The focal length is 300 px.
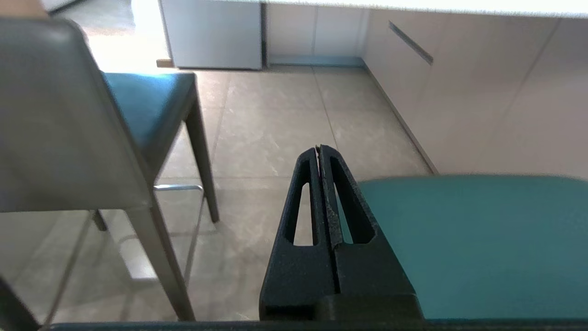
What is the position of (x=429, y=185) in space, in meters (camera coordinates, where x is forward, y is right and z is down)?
(0.410, 0.183, 0.026)

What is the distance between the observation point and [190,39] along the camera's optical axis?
199.0 cm

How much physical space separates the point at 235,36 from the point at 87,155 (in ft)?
6.015

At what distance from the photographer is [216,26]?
194.3 centimetres

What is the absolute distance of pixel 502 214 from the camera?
0.372 metres

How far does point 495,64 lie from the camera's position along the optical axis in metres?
0.927

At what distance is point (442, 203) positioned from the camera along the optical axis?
38.2 cm

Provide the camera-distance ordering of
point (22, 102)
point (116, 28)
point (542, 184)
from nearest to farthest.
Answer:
point (22, 102), point (542, 184), point (116, 28)

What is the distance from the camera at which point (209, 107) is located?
173.6cm

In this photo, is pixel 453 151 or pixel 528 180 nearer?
pixel 528 180

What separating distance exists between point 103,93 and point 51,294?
0.867 m

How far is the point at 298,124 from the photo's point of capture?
1656 millimetres

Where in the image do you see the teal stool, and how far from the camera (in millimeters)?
(473, 238), 341 millimeters

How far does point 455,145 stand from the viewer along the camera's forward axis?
113.5 centimetres

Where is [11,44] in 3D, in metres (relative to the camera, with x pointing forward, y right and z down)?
(0.289, -0.281, -0.120)

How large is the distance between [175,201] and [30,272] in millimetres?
476

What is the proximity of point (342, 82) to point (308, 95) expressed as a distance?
330 mm

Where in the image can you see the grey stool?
(59, 128)

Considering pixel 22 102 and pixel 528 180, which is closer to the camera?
pixel 22 102
